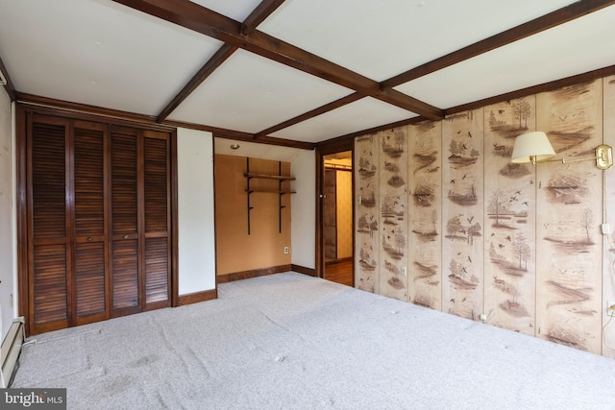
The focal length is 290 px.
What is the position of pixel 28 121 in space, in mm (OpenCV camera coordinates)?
(-2776, -831, 2883)

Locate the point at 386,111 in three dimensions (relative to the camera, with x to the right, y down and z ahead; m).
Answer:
(0.93, -1.10, 3.42)

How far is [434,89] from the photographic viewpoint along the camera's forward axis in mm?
2775

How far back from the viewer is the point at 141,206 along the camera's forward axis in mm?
3496

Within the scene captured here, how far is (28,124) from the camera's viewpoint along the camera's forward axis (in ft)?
9.46

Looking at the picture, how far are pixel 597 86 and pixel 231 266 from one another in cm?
497

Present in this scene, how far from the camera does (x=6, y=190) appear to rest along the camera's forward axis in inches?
99.3

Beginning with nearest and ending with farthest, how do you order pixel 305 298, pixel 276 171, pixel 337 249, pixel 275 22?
pixel 275 22
pixel 305 298
pixel 276 171
pixel 337 249

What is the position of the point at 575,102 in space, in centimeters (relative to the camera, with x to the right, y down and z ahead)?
(234, -90, 254)

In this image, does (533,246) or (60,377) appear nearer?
(60,377)

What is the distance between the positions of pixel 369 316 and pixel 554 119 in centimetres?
267

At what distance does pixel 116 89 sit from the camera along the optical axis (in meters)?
2.71

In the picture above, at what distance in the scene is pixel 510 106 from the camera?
2.90 m

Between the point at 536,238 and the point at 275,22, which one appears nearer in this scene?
the point at 275,22

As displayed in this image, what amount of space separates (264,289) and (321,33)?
142 inches

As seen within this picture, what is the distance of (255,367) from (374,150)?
10.4 ft

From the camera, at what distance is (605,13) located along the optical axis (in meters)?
1.68

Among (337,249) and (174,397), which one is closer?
(174,397)

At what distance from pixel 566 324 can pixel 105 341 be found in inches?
167

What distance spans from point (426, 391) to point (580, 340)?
1.66m

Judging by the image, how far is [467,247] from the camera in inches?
128

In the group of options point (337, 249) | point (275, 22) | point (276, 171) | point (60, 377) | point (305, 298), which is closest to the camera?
point (275, 22)

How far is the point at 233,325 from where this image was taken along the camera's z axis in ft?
10.1
